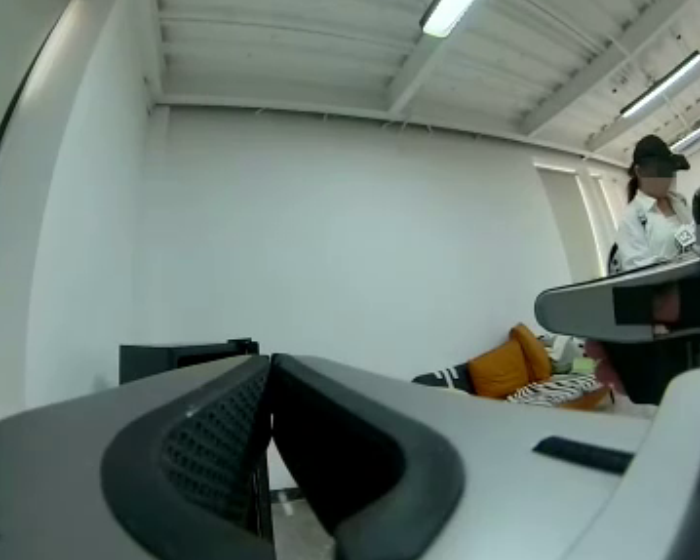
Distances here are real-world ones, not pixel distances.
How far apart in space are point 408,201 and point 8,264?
8.475ft

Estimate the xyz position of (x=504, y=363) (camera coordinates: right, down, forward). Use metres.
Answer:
(1.190, 0.664, 2.297)

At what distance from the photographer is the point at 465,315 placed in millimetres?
2542

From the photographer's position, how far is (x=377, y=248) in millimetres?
2320

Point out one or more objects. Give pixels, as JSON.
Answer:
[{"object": "fridge", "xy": [184, 360]}]

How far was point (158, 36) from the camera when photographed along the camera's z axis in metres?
1.214

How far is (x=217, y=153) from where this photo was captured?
192.4 centimetres

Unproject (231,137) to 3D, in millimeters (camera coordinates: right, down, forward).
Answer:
(-906, -1111, 1984)

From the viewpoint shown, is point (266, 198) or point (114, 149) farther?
point (266, 198)

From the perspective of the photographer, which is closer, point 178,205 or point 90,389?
point 90,389

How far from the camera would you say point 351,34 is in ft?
5.540

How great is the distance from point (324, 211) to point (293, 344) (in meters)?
0.994

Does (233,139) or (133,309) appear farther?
(233,139)

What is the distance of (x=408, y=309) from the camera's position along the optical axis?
92.20 inches

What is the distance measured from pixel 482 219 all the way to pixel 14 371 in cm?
328.7

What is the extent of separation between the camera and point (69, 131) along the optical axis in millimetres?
614

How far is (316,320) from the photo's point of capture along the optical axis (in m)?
2.053

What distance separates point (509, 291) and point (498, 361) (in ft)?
2.583
